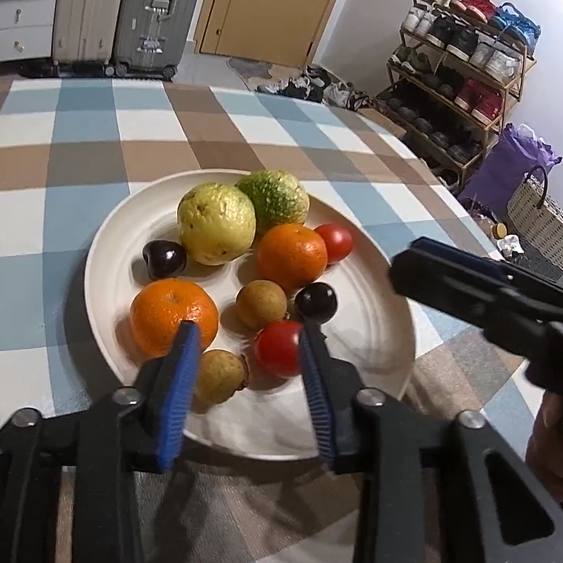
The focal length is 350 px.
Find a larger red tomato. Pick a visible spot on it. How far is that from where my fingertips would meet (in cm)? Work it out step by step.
Where the fingertips would meet: pixel (248, 331), depth ≈ 13.1 cm
Larger red tomato: pixel (337, 241), depth ≈ 26.4 cm
Ahead = object depth − fingertip depth = 26.4 − 13.1 = 13.3 cm
Right of the fingertips ≈ 6.9 cm
Down from the fingertips ≈ -3.5 cm
Total distance = √(ahead² + right² + down²) = √(13.3² + 6.9² + (-3.5)²) = 15.4 cm
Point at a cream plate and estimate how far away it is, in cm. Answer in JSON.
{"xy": [101, 249], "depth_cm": 19.6}
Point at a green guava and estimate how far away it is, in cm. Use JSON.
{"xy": [275, 196], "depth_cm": 24.7}
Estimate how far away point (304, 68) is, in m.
2.854
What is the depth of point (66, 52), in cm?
134.7
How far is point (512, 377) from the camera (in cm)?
25.3
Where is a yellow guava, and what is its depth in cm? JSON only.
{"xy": [216, 224], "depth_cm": 20.6}
